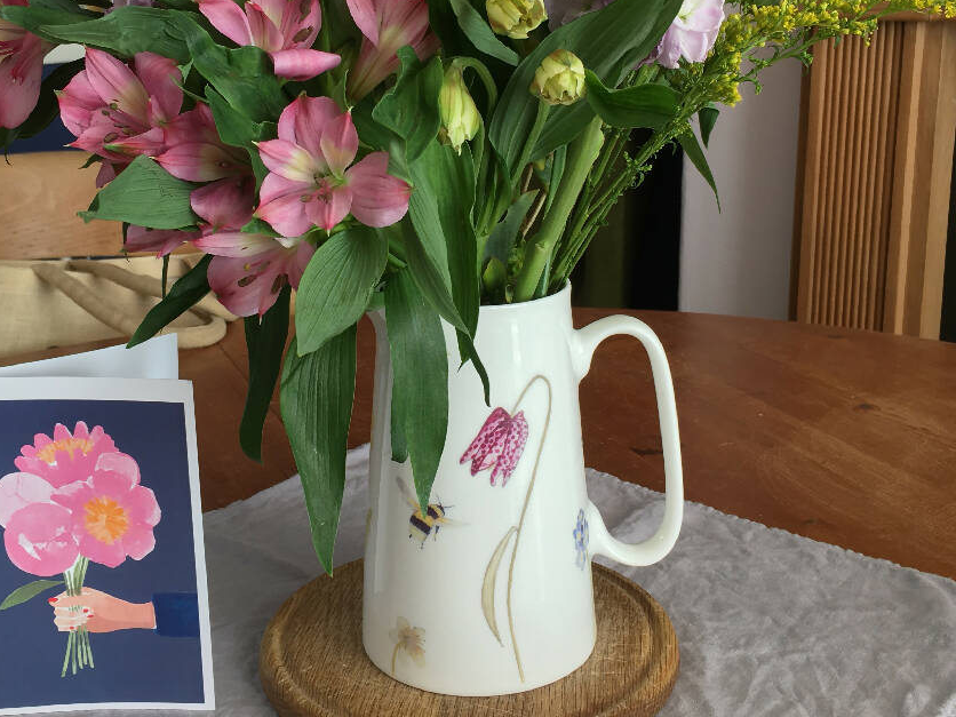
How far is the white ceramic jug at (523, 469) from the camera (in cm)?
58.5
